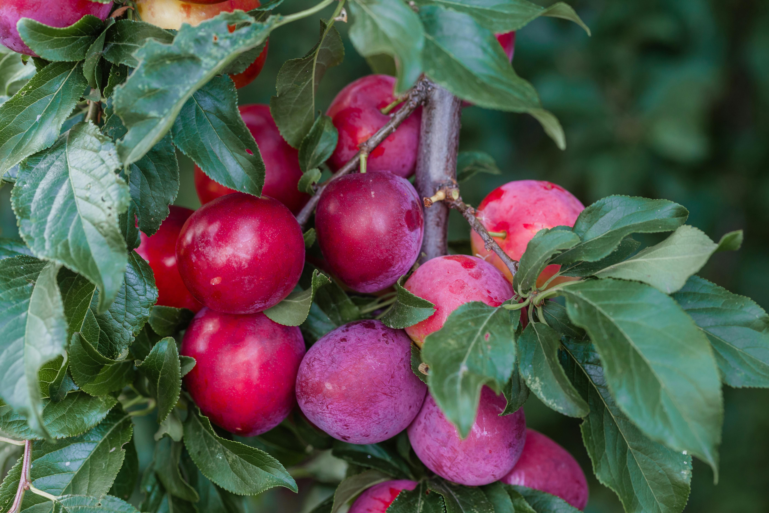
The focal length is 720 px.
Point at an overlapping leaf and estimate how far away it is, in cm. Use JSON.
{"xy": [468, 360], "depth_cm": 22.6}
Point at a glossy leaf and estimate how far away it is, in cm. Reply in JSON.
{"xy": [654, 361], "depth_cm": 21.5}
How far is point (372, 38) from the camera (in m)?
0.214
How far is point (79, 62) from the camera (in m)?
0.260
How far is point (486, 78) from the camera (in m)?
0.219
